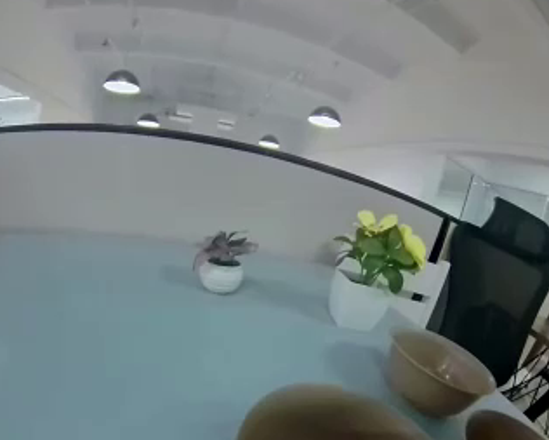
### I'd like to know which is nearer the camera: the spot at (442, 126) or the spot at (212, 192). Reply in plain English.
The spot at (212, 192), it seems.

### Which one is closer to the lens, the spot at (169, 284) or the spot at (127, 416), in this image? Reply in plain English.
Going with the spot at (127, 416).

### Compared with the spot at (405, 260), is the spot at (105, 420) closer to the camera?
yes

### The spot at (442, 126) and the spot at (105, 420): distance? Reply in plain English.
It comes to 4.425 metres.

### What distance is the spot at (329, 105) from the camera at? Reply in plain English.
Looks like 5.420 metres.

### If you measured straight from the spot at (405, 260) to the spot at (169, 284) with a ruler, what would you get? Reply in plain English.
Best guess: 0.314 metres.

